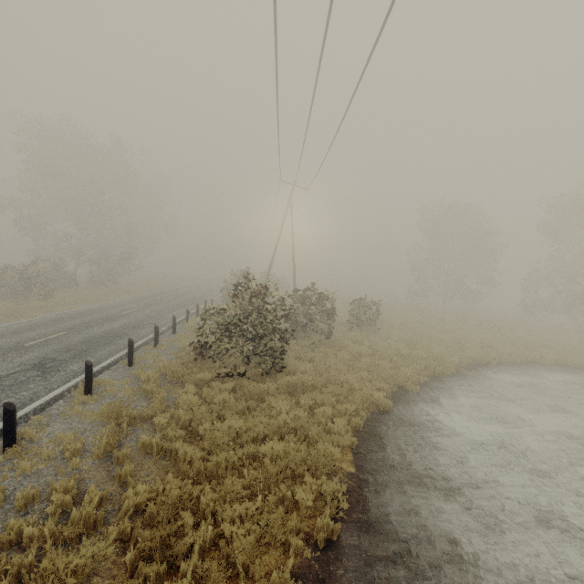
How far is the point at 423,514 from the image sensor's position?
5617mm

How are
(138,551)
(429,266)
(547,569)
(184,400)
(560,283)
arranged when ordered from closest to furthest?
(138,551), (547,569), (184,400), (560,283), (429,266)

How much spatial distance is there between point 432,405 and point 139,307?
19.9m

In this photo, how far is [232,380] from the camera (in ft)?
34.6

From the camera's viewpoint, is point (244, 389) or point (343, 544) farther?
point (244, 389)

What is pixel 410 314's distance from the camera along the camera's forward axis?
2852cm

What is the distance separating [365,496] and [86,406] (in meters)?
7.44

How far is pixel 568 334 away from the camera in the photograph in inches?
965

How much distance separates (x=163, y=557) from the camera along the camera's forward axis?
4109 mm

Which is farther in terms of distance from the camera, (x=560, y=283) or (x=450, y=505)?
(x=560, y=283)

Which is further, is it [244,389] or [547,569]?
[244,389]

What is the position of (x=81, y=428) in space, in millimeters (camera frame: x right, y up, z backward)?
(-5011, -3250, -6957)

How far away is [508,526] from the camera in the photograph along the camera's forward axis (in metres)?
5.55

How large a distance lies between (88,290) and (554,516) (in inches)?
1317

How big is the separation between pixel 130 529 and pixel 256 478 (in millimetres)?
2191

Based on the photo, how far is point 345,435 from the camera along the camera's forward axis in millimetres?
7348

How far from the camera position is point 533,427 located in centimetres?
958

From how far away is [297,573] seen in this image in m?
4.26

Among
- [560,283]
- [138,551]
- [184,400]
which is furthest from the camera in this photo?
[560,283]

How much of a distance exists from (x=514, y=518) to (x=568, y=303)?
99.1 feet

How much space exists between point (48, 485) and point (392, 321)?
24.3m
